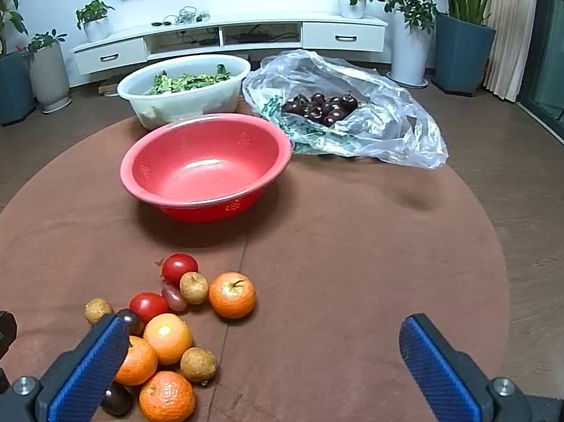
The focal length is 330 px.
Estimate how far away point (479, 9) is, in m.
1.422
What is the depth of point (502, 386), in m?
0.062
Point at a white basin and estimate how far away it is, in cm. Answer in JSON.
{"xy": [181, 97], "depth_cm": 44.8}
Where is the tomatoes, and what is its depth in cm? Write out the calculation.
Location: (179, 268)
Edges: (162, 279), (192, 257)
Size in the image = √((192 - 162)² + (279 - 257)²) = 37 px
Real size ≈ 3.3 cm
Distance from the camera = focal length × real size / size in the image = 330 × 3.3 / 37 = 29.4 cm
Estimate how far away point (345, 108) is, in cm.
48.5
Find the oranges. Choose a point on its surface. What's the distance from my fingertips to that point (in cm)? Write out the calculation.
Where the fingertips would meet: at (265, 313), depth ≈ 12.9 cm
Oranges: at (233, 295), depth ≈ 25.2 cm
Forward = object depth - fingertip depth = 25.2 - 12.9 = 12.3 cm
Right of the fingertips ≈ -2.5 cm
Down from the fingertips ≈ 2.0 cm
Distance = √(forward² + right² + down²) = √(12.3² + (-2.5)² + 2.0²) = 12.7 cm
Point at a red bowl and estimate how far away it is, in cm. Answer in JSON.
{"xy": [208, 173], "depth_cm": 42.2}
